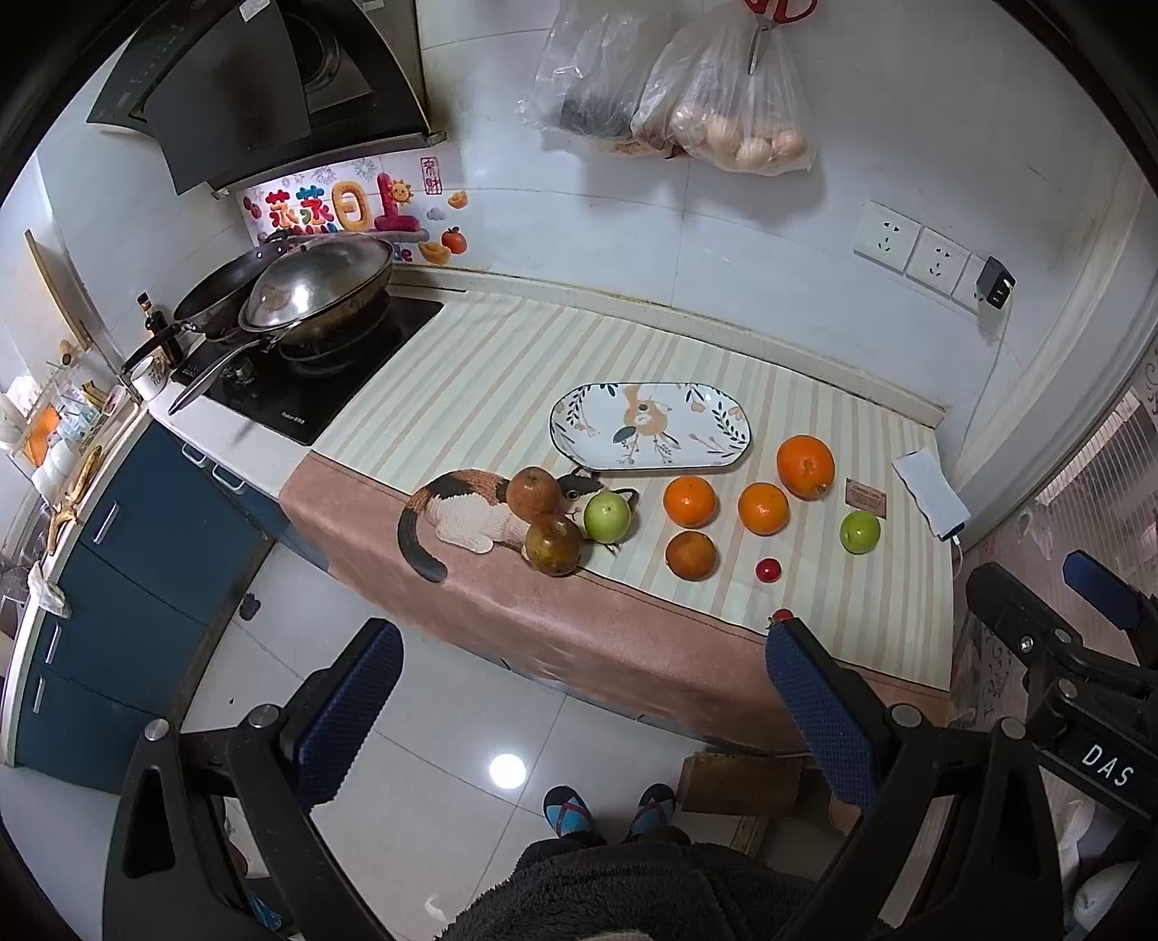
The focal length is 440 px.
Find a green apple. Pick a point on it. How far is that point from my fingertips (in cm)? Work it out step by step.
Where the fingertips would meet: pixel (581, 607), depth ≈ 13.1 cm
Green apple: pixel (609, 514), depth ≈ 48.6 cm
Ahead = object depth − fingertip depth = 48.6 − 13.1 = 35.5 cm
Right of the fingertips ≈ 3.0 cm
Down from the fingertips ≈ -1.0 cm
Distance = √(ahead² + right² + down²) = √(35.5² + 3.0² + (-1.0)²) = 35.6 cm
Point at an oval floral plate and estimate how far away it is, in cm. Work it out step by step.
Position in the image: (609, 426)
Edges: (550, 428), (748, 424)
Size in pixels = √((748 − 550)² + (428 − 424)²) = 198 px
Physical size ≈ 28.0 cm
Distance = focal length × physical size / size in pixels = 440 × 28.0 / 198 = 62.2 cm
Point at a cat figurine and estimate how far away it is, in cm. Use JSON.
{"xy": [464, 504], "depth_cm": 55.2}
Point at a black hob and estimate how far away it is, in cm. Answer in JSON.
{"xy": [295, 397], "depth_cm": 67.6}
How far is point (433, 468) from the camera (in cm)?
58.5
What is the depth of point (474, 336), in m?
0.751
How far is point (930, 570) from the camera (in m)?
0.483
